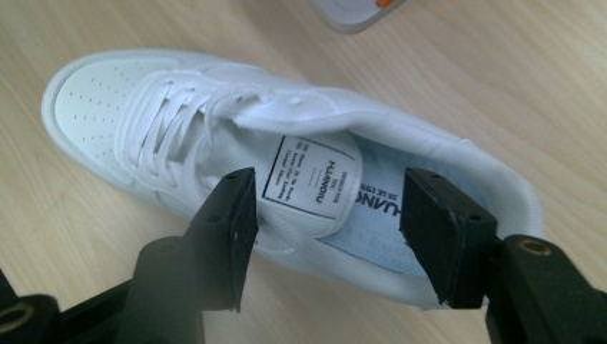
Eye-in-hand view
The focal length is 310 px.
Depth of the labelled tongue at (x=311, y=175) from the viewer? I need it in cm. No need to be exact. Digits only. 16
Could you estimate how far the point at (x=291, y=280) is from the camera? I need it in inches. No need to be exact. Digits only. 9
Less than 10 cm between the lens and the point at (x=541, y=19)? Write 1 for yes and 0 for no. 0
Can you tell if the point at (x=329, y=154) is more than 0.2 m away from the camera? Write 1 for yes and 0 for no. 0
